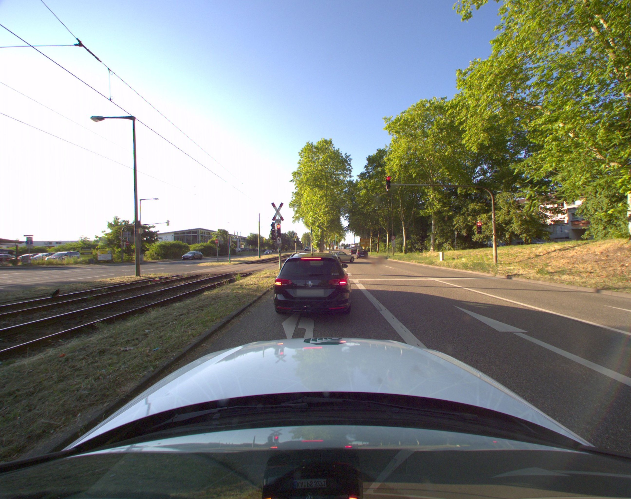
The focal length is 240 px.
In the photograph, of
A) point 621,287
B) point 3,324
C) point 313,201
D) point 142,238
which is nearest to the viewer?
point 3,324

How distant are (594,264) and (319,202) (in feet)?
91.8

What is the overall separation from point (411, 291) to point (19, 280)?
24192mm

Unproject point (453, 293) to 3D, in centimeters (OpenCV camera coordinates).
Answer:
(445, 150, 787)

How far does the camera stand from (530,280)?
10.5 metres

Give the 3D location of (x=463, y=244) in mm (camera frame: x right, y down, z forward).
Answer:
(21144, -553, 34763)

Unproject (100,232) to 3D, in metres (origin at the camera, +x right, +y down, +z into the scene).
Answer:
(-34.79, -2.50, 37.42)

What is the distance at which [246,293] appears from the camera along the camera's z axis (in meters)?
7.61

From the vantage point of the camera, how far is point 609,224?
16.7m

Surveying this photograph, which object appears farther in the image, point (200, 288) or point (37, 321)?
point (200, 288)

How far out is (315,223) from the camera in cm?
4149

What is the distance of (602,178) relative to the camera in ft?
45.2

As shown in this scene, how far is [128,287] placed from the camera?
1138 cm

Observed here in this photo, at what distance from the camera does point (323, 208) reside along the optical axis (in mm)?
34499

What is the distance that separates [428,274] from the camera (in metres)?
13.5

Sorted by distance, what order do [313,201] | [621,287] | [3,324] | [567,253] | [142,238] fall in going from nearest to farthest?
1. [3,324]
2. [621,287]
3. [567,253]
4. [313,201]
5. [142,238]

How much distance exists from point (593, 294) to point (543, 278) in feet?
9.64

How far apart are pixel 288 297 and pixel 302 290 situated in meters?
0.34

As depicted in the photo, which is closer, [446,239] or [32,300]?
[32,300]

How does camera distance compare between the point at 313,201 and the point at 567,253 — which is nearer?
the point at 567,253

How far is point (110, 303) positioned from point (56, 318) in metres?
1.38

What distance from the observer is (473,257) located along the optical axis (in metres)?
19.3

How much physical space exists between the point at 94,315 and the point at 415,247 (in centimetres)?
5199
